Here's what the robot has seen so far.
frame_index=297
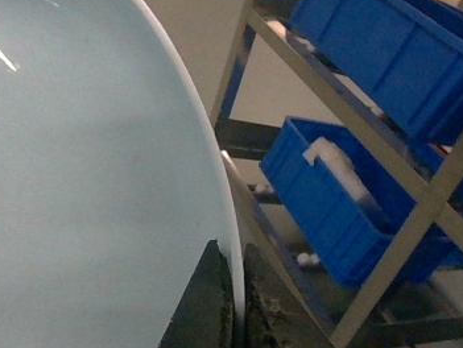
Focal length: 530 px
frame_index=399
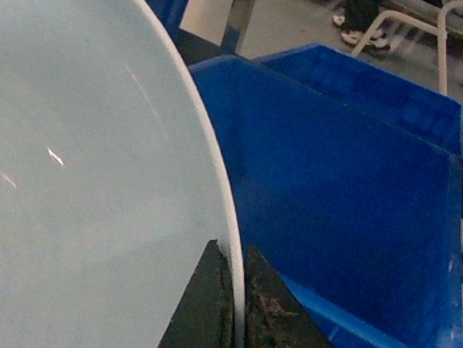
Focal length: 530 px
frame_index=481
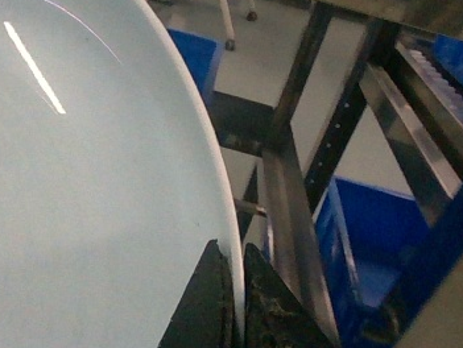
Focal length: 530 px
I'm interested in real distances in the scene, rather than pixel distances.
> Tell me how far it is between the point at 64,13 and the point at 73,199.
Around 43 mm
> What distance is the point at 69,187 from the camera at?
Around 118 mm
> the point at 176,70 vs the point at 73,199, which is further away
The point at 73,199
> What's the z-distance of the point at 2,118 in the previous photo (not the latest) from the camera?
Around 125 mm
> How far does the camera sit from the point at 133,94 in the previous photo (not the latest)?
Around 107 mm
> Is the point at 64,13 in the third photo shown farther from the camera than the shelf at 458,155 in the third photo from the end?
Nope
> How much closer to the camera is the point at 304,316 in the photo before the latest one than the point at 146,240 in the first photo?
25 mm
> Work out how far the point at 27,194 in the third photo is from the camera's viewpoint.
Around 120 mm
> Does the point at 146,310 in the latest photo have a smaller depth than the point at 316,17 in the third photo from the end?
Yep
